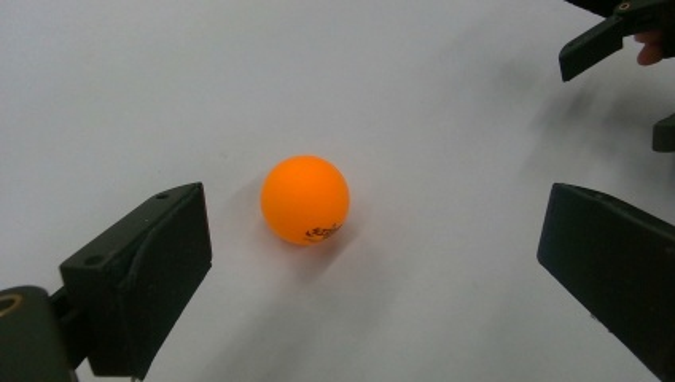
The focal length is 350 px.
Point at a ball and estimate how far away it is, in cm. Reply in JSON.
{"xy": [306, 198], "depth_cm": 14.3}
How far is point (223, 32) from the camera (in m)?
0.257
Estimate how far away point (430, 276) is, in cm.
16.9
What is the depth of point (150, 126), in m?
0.196
